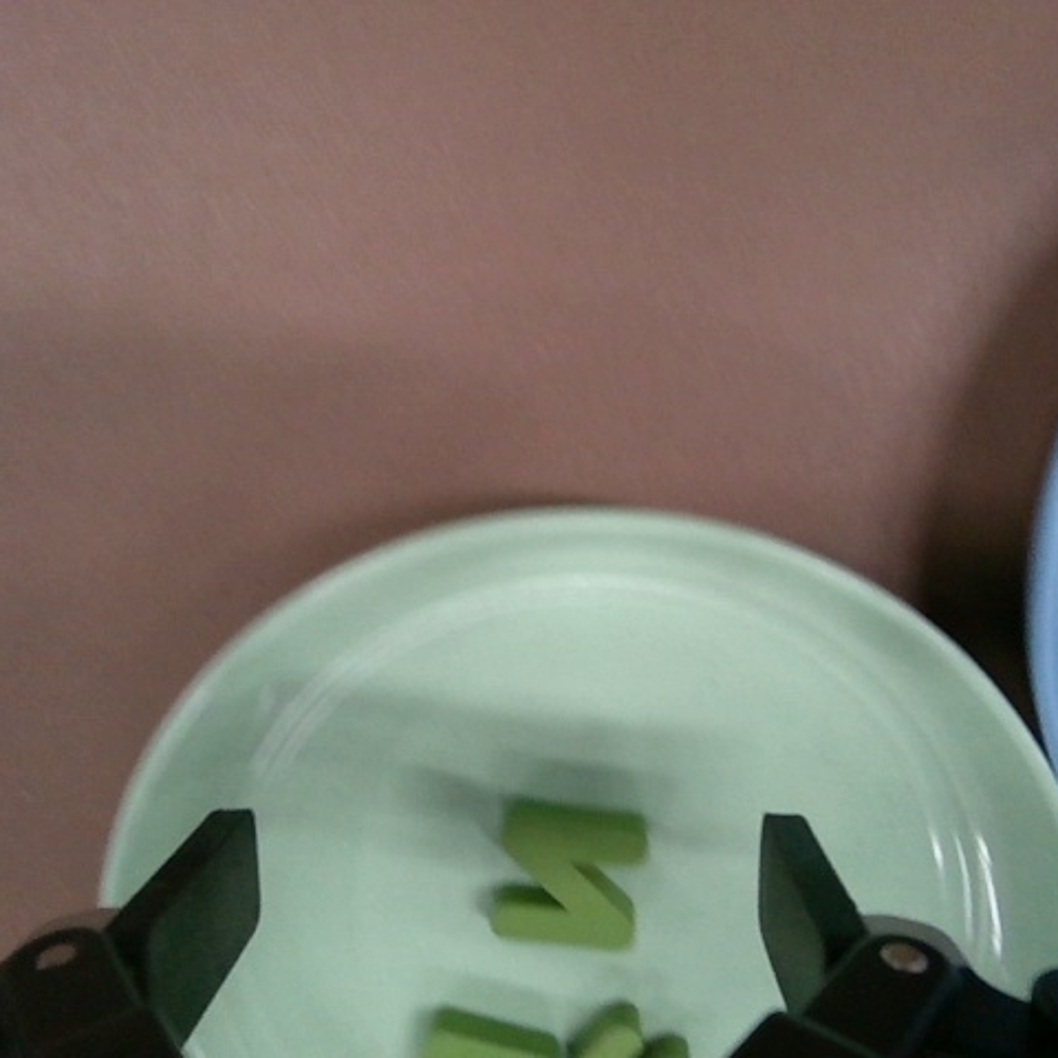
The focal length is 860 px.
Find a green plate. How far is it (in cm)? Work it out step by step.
Location: (691, 673)
Endpoints: (133, 783), (1052, 783)
Apparent span = 1052 - 133 = 919 px
True span: about 17.3 cm
Depth = focal length * true span / apparent span = 860 * 17.3 / 919 = 16.2 cm
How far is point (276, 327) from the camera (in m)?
0.174
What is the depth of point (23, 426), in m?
0.180
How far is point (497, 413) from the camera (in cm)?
17.6
